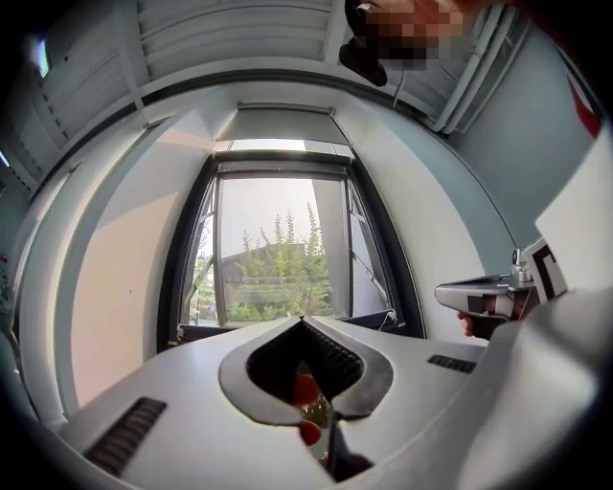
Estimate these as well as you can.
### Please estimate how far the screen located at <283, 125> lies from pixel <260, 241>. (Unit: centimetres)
Just about 70.7 centimetres.

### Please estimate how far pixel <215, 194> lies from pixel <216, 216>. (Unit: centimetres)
Just about 10.9 centimetres.

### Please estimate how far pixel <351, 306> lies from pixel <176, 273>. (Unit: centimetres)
Just about 76.2 centimetres.

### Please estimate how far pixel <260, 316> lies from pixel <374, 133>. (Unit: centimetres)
Just about 104.9 centimetres.

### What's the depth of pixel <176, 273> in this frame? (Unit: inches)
Pixel <176, 273> sits about 13.5 inches away.

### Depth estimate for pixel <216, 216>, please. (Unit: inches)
Roughly 24.5 inches from the viewpoint.

